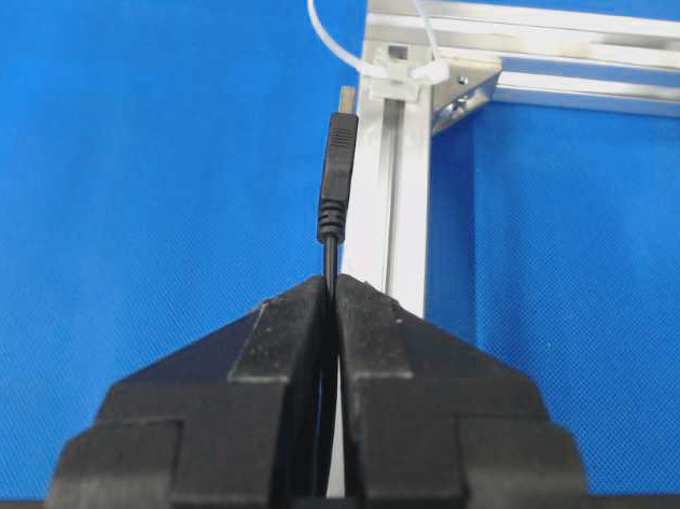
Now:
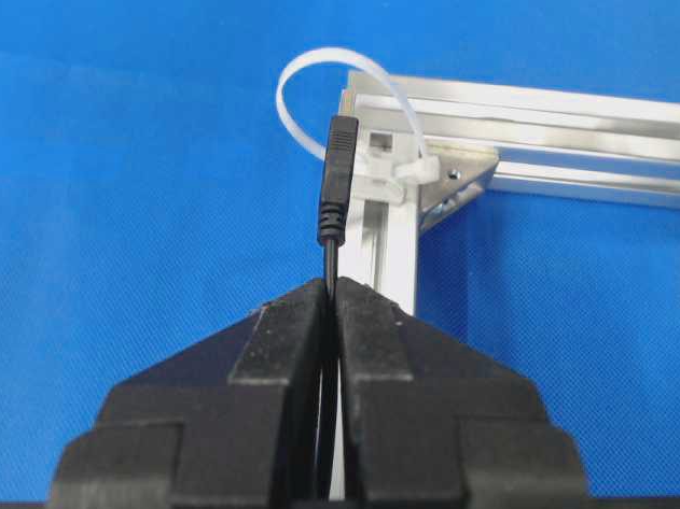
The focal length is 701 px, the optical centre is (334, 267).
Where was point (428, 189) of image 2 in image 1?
[439, 89]
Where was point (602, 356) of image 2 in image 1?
[597, 239]
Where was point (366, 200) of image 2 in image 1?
[385, 99]
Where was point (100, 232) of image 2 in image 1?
[150, 138]
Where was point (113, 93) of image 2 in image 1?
[158, 23]
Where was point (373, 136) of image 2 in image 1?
[391, 48]
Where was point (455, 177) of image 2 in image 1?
[463, 82]
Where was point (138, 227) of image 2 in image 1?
[183, 133]
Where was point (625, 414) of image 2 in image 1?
[616, 286]
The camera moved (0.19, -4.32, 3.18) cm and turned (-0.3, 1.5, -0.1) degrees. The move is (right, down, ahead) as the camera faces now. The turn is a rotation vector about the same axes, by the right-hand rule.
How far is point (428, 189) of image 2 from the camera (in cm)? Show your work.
In image 1: (439, 89)
Lens distortion: small
Corrected for the turn = (439, 89) rotated by (0.3, -1.5, 0.1) degrees = (421, 86)
Parallax in y = 86 - 189 = -103 px
Pixels from centre = 86 - 267 = -181 px
Depth = (focal length * move down - pixels from centre * move ahead) / parallax = (701 * (-4.32) - (-181) * 3.18) / (-103) = (-3028.32 - (-575.58)) / (-103) = -2452.74 / (-103) = 23.8 cm
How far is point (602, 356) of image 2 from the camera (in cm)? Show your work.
In image 1: (597, 239)
Lens distortion: small
Corrected for the turn = (597, 239) rotated by (0.3, -1.5, 0.1) degrees = (576, 236)
Parallax in y = 236 - 356 = -120 px
Pixels from centre = 236 - 267 = -31 px
Depth = (focal length * move down - pixels from centre * move ahead) / parallax = (701 * (-4.32) - (-31) * 3.18) / (-120) = (-3028.32 - (-98.58)) / (-120) = -2929.74 / (-120) = 24.4 cm
